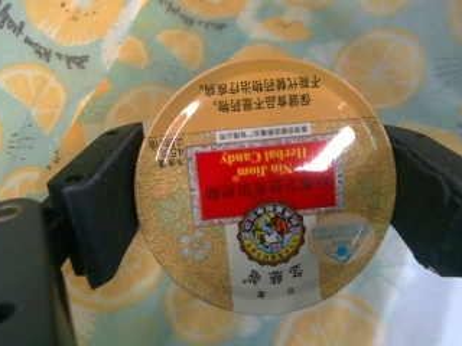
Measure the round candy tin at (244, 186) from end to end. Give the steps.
Actual span ≈ 6.9 cm
Opposite edges: (136, 186), (394, 186)
Apparent span = 394 - 136 = 258 px
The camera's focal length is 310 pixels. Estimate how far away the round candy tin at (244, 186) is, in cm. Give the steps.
Depth = focal length × actual span / apparent span = 310 × 6.9 / 258 = 8.3 cm
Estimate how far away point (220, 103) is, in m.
0.077
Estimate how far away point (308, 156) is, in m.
0.082
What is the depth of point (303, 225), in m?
0.085
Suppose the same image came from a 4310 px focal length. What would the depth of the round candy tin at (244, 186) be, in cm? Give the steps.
Depth = focal length × actual span / apparent span = 4310 × 6.9 / 258 = 115.3 cm
